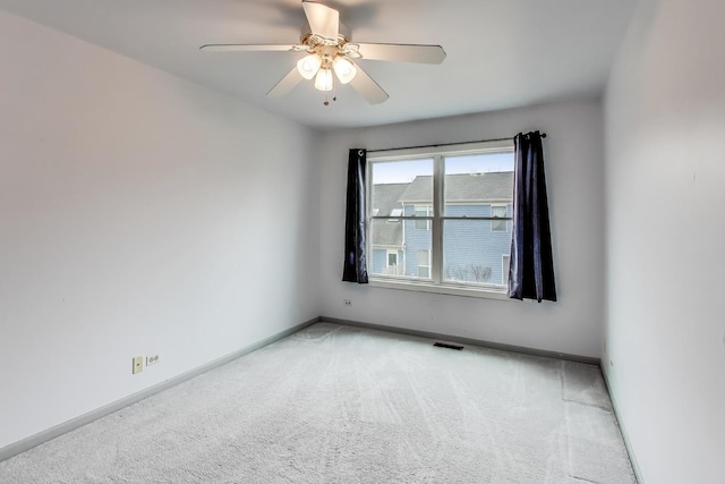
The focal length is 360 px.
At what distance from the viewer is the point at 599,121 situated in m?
3.32

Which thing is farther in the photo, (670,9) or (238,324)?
(238,324)

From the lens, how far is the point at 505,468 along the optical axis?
1985mm

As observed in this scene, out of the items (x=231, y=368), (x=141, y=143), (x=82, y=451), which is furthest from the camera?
(x=231, y=368)

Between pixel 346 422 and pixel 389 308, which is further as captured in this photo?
pixel 389 308

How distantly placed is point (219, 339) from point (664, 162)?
11.4ft

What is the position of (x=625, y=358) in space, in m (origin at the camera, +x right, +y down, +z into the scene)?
(1.67, 0.74, 2.25)

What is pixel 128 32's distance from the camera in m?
2.25

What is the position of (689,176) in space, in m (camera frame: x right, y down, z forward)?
(1.15, -0.23, 1.25)

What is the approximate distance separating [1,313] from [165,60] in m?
1.94

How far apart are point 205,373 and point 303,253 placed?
1.81 meters

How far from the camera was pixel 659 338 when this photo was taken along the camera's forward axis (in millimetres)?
1568

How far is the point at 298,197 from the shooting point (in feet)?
14.5

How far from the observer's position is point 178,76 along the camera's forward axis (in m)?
2.92

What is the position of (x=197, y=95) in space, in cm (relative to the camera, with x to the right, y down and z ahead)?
(-143, -127, 310)

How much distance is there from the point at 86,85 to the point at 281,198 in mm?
2042

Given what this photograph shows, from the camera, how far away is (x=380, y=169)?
460cm

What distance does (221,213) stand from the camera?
3.37 metres

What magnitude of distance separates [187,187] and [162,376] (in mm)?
1569

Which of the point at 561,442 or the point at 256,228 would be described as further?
the point at 256,228

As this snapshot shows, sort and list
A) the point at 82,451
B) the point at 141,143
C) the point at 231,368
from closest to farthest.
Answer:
1. the point at 82,451
2. the point at 141,143
3. the point at 231,368

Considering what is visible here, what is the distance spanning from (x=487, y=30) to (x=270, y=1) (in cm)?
130

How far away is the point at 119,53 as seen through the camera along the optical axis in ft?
8.28
